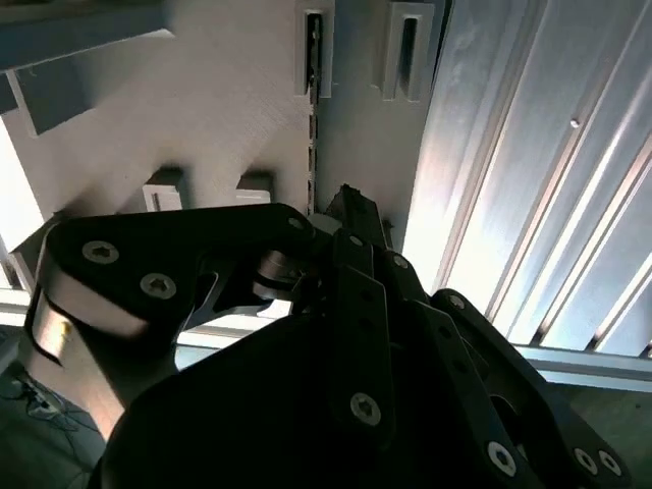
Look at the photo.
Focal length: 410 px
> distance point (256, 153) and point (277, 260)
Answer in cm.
10.0 cm.
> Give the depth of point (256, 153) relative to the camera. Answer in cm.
20.0 cm.
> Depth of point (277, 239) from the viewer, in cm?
11.2 cm.
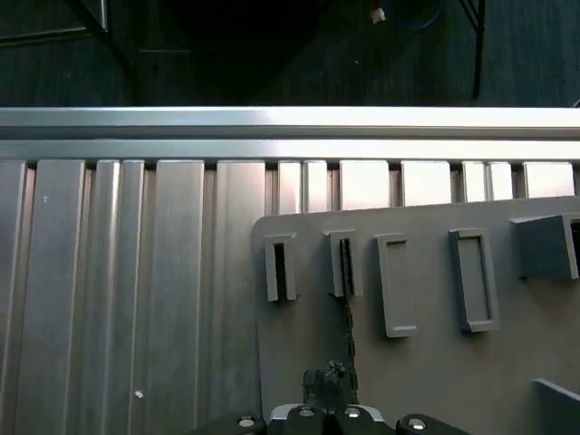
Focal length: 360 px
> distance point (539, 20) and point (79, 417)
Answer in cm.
148.2 cm.
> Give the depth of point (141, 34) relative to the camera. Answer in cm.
107.5 cm.
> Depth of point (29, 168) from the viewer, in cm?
23.0 cm.
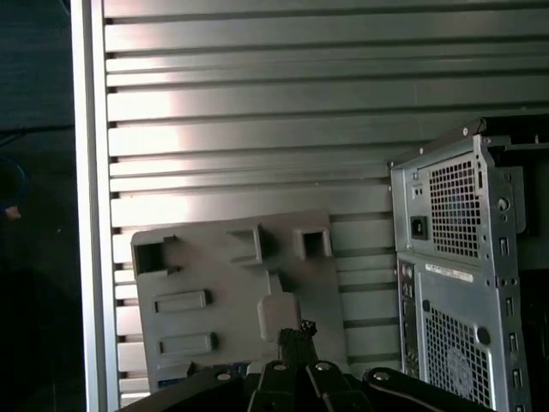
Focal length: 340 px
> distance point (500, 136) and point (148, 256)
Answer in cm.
32.1 cm.
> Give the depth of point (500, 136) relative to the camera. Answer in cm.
21.8 cm.
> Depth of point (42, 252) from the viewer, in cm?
116.0 cm.
